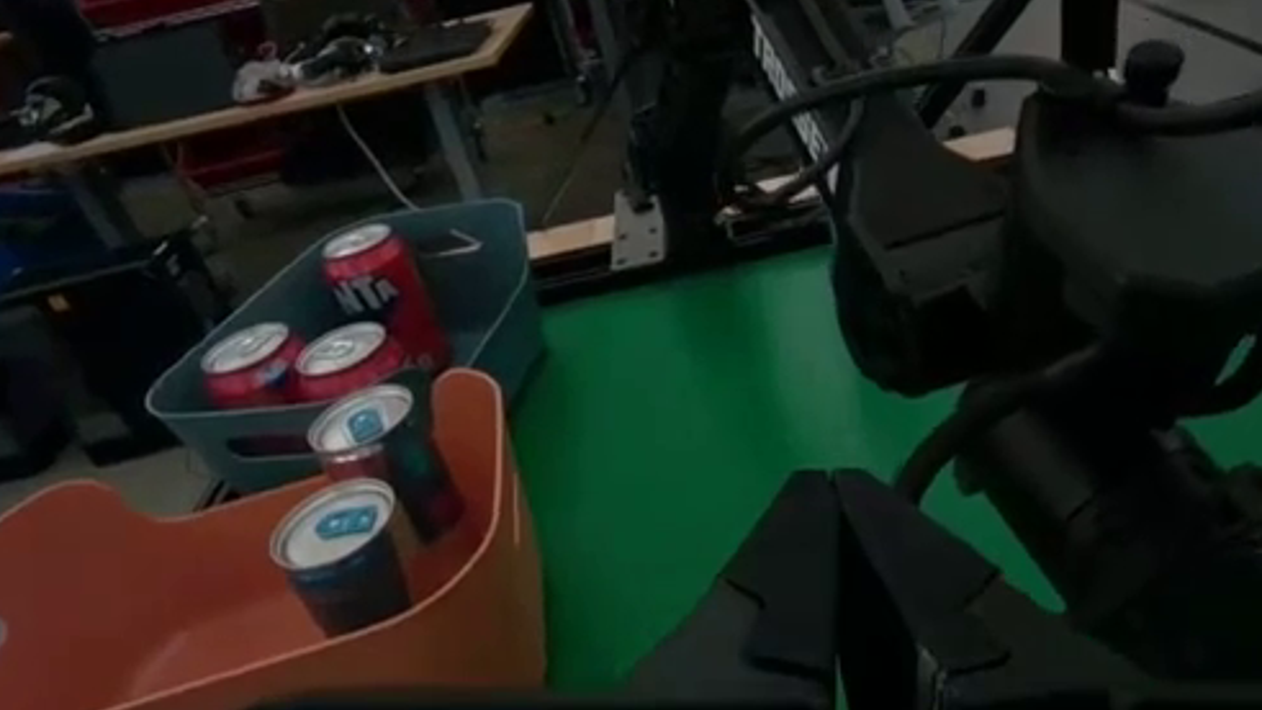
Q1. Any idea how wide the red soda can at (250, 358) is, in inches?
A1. ~2.1in

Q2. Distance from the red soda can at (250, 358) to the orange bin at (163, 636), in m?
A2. ~0.170m

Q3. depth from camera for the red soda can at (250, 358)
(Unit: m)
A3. ~0.512m

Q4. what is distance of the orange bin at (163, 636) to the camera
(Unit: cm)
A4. ~48.5cm

